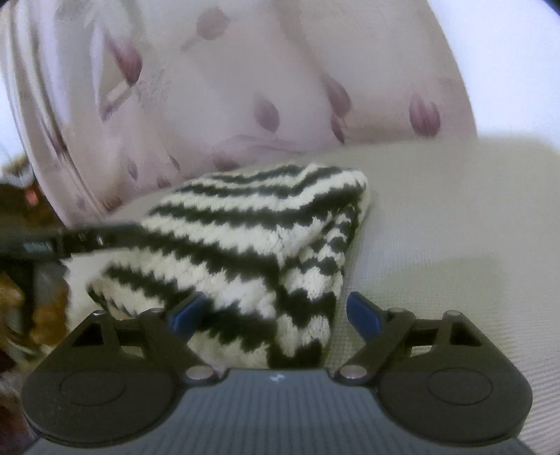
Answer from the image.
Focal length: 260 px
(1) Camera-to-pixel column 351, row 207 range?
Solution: About 19.7 cm.
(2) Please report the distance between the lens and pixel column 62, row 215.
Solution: About 94.5 cm from the camera.
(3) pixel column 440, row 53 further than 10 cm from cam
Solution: Yes.
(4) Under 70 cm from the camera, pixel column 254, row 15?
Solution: Yes.
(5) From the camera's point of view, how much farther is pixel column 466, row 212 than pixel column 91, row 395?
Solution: Something like 13.6 cm.
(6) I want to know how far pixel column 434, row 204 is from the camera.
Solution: Somewhere near 20.4 cm.
